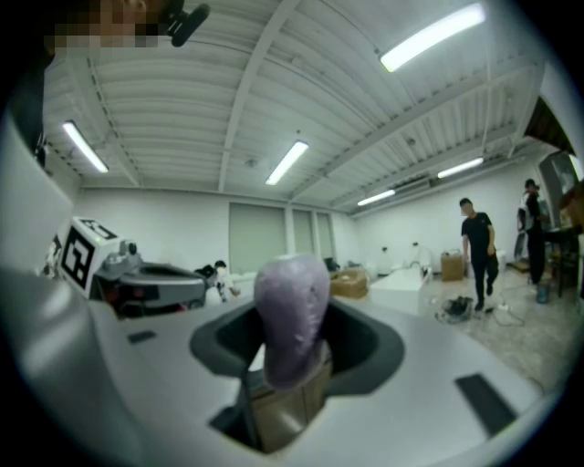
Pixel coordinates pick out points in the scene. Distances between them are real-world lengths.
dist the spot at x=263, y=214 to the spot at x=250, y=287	6.5 feet
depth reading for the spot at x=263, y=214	12.4 feet
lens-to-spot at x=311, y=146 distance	7.0 feet
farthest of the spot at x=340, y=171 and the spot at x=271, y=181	the spot at x=340, y=171
